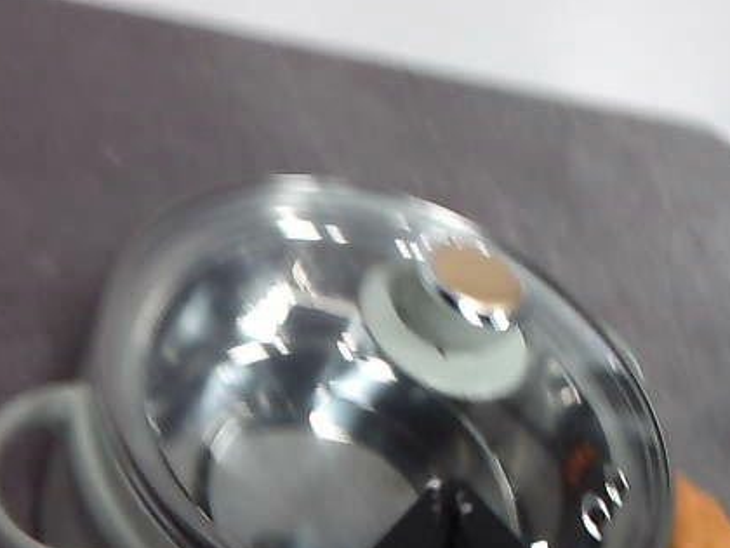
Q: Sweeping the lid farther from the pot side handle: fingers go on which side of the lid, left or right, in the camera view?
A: left
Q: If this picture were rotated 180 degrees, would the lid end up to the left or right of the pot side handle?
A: left
